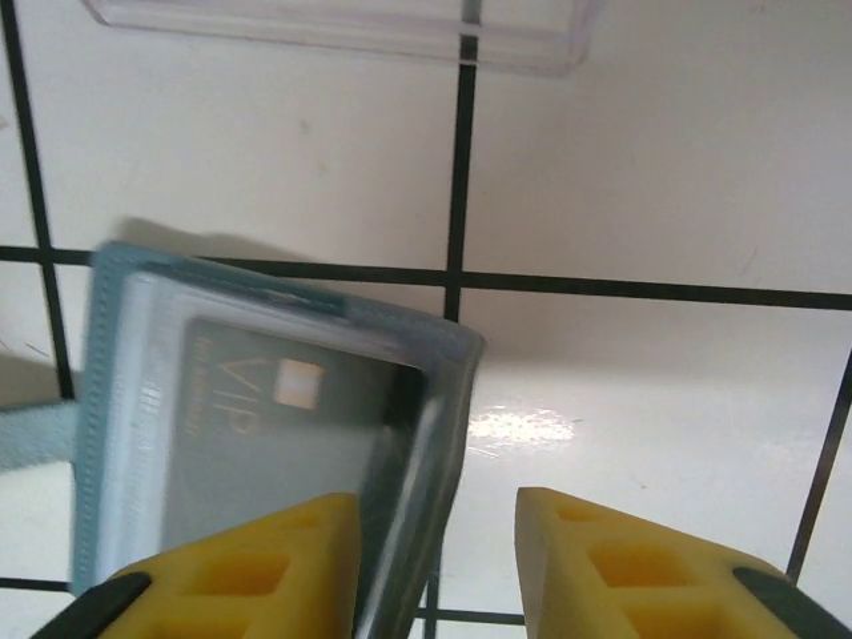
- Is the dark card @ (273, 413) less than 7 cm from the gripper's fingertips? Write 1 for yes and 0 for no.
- 1
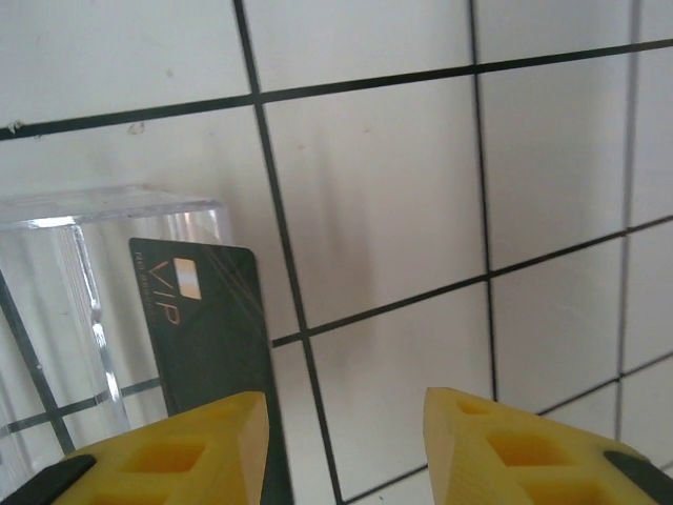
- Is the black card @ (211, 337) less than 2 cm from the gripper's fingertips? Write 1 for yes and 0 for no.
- 0
